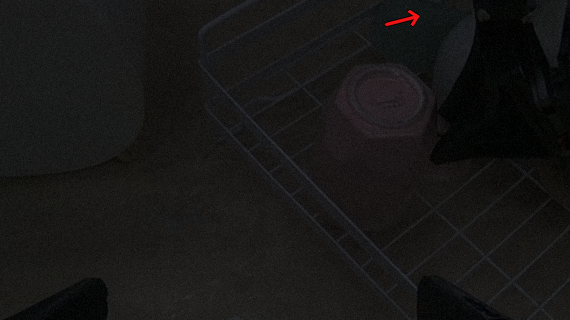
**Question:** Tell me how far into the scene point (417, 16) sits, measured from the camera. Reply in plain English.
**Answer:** The z-distance from the camera to point (417, 16) is 44.3 centimetres.

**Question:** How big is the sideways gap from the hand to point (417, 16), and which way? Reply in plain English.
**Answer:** Measured left/right from the fingertips, point (417, 16) sits 12.0 centimetres right.

